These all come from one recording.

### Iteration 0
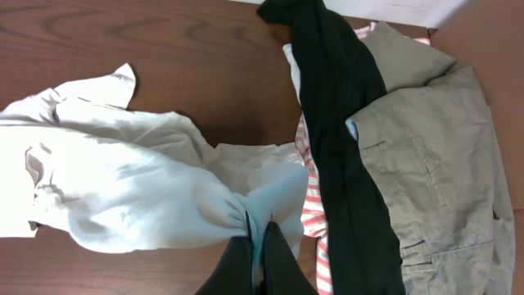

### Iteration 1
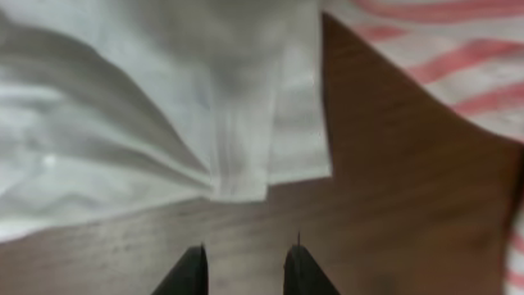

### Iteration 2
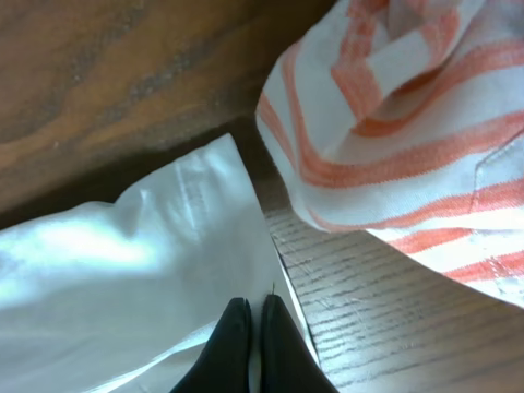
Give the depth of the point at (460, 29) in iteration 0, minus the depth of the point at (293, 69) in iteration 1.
39.9 cm
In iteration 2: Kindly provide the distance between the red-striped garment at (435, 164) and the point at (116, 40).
about 12.4 cm
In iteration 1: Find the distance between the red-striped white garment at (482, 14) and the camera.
about 12.1 cm
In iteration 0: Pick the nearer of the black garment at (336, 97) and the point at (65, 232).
the point at (65, 232)
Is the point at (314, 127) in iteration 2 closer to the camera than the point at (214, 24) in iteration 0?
yes
